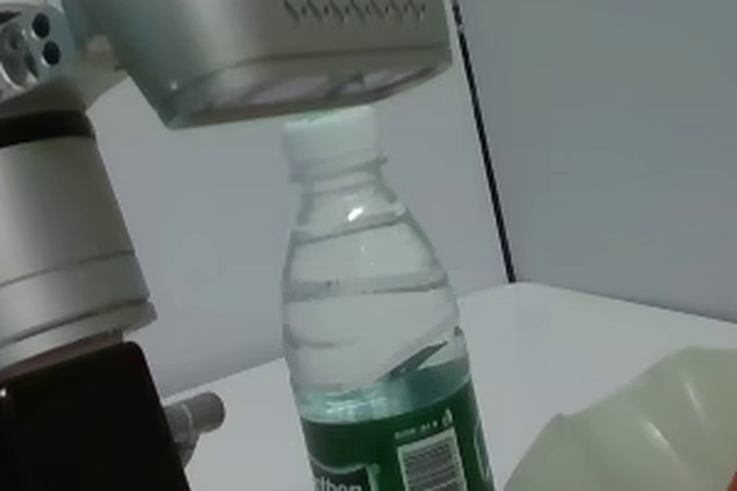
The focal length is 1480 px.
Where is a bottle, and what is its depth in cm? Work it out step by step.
Position in the image: (374, 340)
Endpoints: (299, 403), (467, 367)
Size in pixels = sqrt((467 - 299)^2 + (403 - 367)^2) = 172 px
Physical size: about 5.7 cm
Distance from the camera = focal length * physical size / size in pixels = 1480 * 5.7 / 172 = 49.0 cm
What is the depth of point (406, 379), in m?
0.48
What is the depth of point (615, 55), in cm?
82.7
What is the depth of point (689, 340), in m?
0.77
